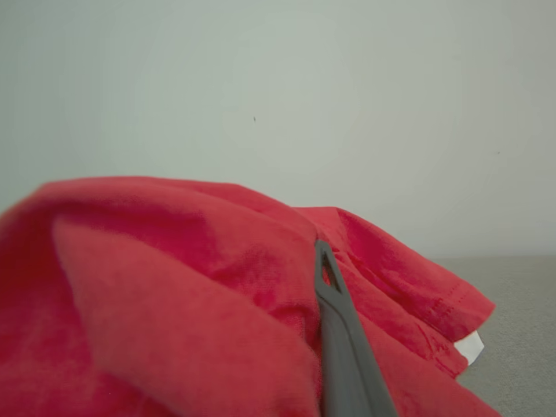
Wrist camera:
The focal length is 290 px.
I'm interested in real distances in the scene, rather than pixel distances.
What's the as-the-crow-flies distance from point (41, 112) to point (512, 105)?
approx 36.7 in
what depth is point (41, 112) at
The camera is 22.5 in from point (41, 112).
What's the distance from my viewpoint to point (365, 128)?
22.6 in.
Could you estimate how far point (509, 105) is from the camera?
The camera is 21.5 in from point (509, 105).
